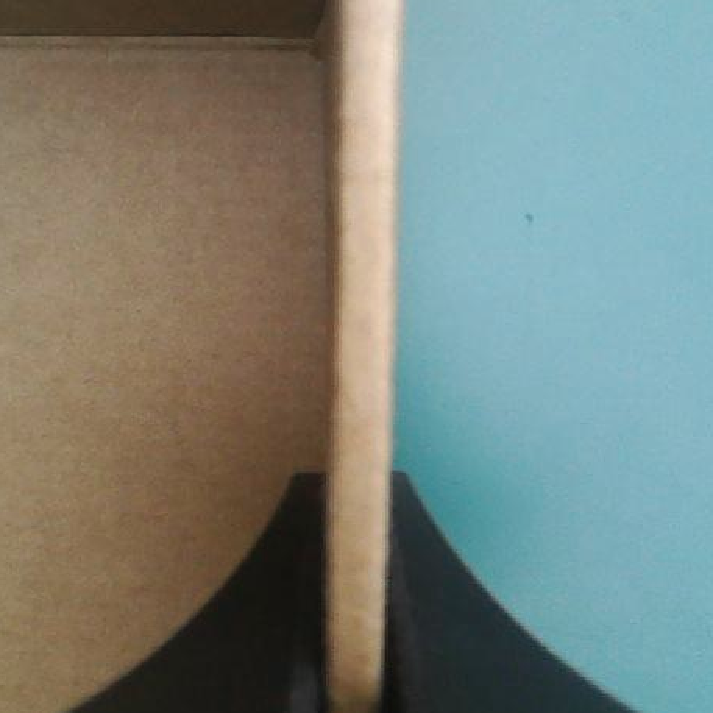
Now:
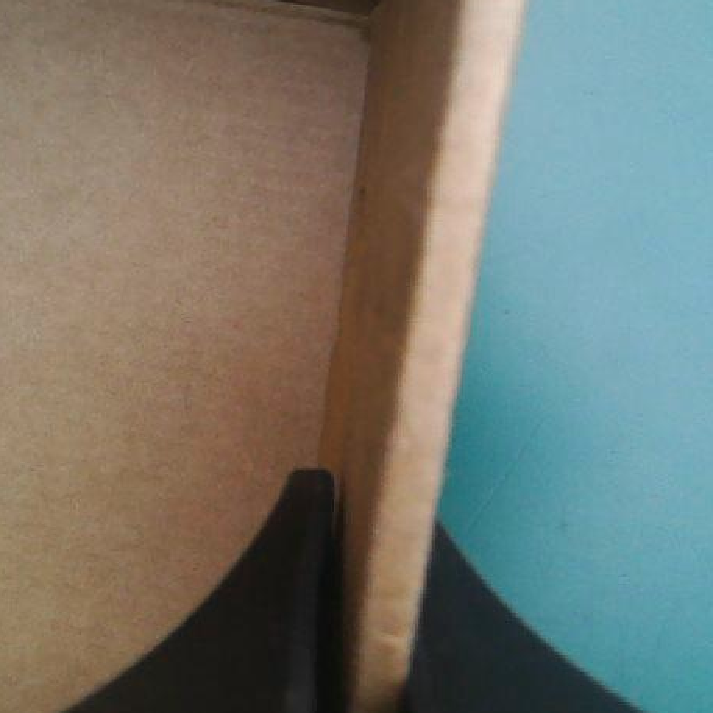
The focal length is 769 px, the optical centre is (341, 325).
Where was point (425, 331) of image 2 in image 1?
moved
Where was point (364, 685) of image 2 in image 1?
moved
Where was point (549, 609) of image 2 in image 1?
hidden
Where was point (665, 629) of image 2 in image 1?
hidden
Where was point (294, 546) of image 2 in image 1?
on the gripper
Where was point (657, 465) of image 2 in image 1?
hidden
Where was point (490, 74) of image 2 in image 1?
moved
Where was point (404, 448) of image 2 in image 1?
moved
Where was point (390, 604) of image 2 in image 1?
moved
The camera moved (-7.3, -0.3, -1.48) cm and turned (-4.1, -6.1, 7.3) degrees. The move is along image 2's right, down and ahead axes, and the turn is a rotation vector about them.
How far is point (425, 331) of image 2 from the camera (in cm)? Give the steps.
Same point in image 1: it moved, so can't triangulate
Depth by eye ≈ 6.5 cm
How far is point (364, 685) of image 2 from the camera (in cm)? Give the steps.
Same point in image 1: it moved, so can't triangulate
Depth by eye ≈ 7.3 cm
